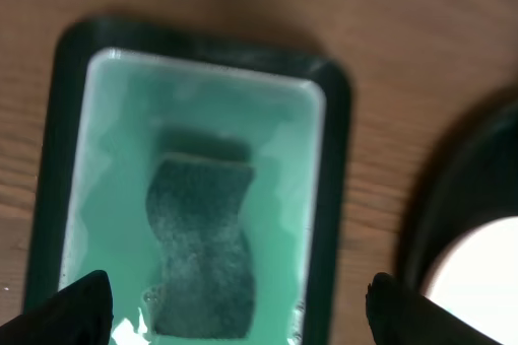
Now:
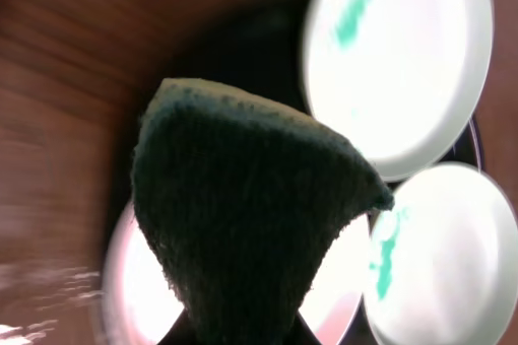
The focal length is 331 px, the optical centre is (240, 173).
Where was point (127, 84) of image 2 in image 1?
[400, 198]
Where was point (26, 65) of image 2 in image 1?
[344, 198]
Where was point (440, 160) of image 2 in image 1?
out of view
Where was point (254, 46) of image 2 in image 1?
[485, 150]
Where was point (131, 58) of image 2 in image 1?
[401, 179]
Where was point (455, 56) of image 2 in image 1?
out of view
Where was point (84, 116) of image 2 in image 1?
[377, 225]
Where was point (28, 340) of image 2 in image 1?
out of view
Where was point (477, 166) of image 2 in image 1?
out of view
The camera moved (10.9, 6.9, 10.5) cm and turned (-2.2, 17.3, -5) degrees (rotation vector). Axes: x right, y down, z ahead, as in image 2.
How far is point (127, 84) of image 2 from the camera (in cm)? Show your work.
Match in image 1: (400, 198)
Lens distortion: small
Without the rotation = (400, 198) rotated by (2.2, -17.3, 5) degrees = (287, 192)
Parallax in x = 287 - 127 = 160 px
Pixels from centre = 287 - 240 = 47 px
Depth = (focal length * move right - pixels from centre * move ahead) / parallax = (331 * 10.9 - 47 * 10.5) / 160 = (3607.9 - 493.5) / 160 = 3114.4 / 160 = 19.5 cm
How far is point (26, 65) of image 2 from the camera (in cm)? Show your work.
Match in image 1: (344, 198)
Lens distortion: small
Without the rotation = (344, 198) rotated by (2.2, -17.3, 5) degrees = (239, 189)
Parallax in x = 239 - 26 = 213 px
Pixels from centre = 239 - 240 = -1 px
Depth = (focal length * move right - pixels from centre * move ahead) / parallax = (331 * 10.9 - (-1) * 10.5) / 213 = (3607.9 - (-10.5)) / 213 = 3618.4 / 213 = 17.0 cm
